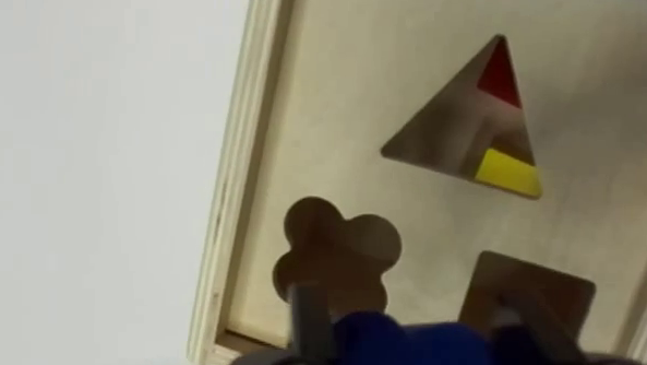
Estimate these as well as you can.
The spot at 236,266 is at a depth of 10.6 inches.
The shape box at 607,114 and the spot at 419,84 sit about 2.1 inches from each other.
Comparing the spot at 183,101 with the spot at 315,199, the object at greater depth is the spot at 183,101.
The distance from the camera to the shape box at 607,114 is 9.2 inches.
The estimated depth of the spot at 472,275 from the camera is 10.0 inches.
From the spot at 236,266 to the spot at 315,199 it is 1.4 inches.
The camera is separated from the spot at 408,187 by 10.0 inches.
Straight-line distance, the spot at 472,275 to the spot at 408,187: 1.4 inches.
